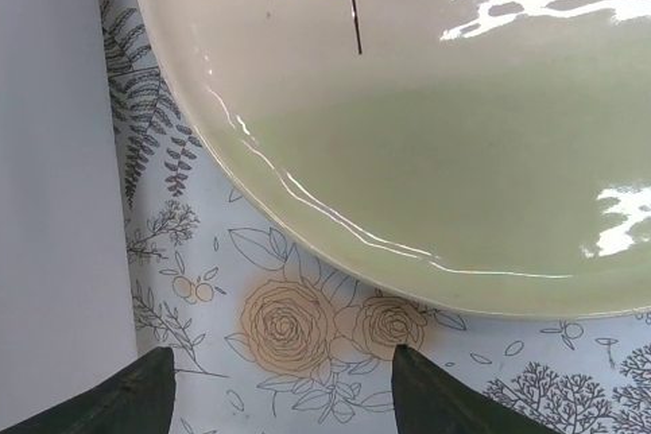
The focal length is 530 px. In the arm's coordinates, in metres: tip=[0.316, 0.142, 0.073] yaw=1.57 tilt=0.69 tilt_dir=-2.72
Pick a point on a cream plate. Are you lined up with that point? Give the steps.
Cream plate: pixel (510, 158)
Going straight down, the gripper lands at: (335, 304)
Offset right in the image ≈ 0.055 m
Offset up in the image ≈ 0.055 m
Image right, in the arm's axes = (cos(yaw), sin(yaw)) = (cos(1.57), sin(1.57)) = (0.001, 1.000)
Image up, in the arm's axes = (-sin(yaw), cos(yaw)) = (-1.000, 0.001)
Move = offset right * image right + offset up * image up = 0.055 * (0.001, 1.000) + 0.055 * (-1.000, 0.001) = (-0.055, 0.055) m
New position = tip + move = (0.316, 0.142) + (-0.055, 0.055) = (0.261, 0.197) m
Distance to move = sqrt((-0.055)^2 + 0.055^2) = 0.078 m
Lined up (within 0.02 m)? 0.078 >= 0.02, so no
